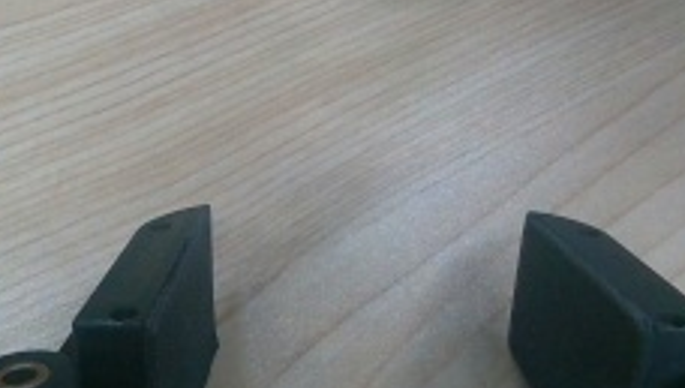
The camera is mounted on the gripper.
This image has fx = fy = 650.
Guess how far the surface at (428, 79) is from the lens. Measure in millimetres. Roughly 142 millimetres
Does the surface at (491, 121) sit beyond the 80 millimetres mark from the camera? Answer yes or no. Yes
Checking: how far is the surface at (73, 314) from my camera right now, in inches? Roughly 4 inches
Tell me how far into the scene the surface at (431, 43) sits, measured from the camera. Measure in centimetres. Roughly 15 centimetres
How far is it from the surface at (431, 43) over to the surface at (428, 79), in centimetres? Roughly 1 centimetre
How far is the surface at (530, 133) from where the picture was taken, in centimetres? Roughly 14 centimetres
